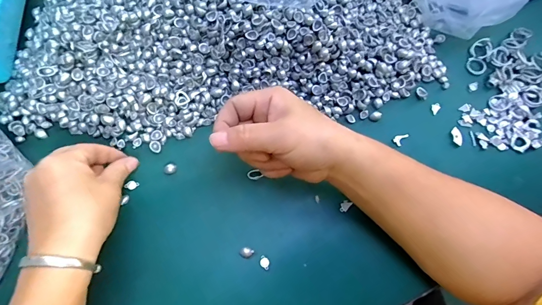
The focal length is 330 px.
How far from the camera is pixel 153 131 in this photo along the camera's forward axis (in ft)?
1.126

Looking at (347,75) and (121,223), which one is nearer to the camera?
(121,223)

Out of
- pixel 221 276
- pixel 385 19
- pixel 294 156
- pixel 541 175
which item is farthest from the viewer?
pixel 385 19

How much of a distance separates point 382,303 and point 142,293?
21.4cm

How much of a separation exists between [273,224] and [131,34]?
238 mm

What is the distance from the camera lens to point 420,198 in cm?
25.9

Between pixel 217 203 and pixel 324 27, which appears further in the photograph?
pixel 324 27

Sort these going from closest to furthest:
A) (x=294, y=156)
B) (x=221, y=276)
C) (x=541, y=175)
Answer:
1. (x=294, y=156)
2. (x=221, y=276)
3. (x=541, y=175)

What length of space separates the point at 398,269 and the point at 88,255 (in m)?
0.268

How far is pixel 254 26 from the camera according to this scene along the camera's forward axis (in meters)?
0.339

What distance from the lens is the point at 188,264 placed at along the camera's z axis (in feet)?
1.004

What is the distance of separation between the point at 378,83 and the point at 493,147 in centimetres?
13.4

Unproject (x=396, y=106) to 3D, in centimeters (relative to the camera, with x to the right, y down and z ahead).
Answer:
(13.6, -4.9, 36.2)

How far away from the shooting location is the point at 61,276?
23.4 cm

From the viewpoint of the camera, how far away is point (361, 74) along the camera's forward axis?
366 millimetres

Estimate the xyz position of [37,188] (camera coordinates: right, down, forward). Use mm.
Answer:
(-177, 27, 253)

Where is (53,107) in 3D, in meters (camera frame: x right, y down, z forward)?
(-0.220, -0.046, 0.337)

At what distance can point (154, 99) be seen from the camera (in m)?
0.342

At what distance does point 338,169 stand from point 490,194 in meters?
0.126

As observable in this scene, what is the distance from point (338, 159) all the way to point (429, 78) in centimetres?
18.2

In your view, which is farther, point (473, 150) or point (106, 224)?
point (473, 150)

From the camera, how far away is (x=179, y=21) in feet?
1.107

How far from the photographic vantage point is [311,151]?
251 millimetres
